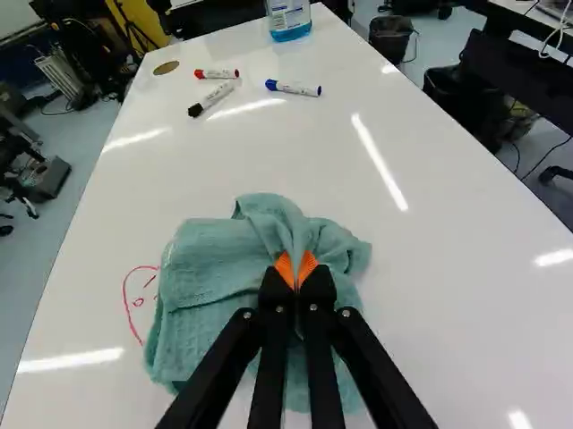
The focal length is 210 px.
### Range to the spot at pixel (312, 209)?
26.0 cm

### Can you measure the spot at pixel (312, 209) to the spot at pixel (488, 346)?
19.9 cm

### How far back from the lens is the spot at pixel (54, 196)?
162.8 cm

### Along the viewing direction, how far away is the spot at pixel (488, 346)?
16.5 cm

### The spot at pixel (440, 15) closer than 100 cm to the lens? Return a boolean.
false

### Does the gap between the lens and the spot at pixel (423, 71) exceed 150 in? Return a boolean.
false

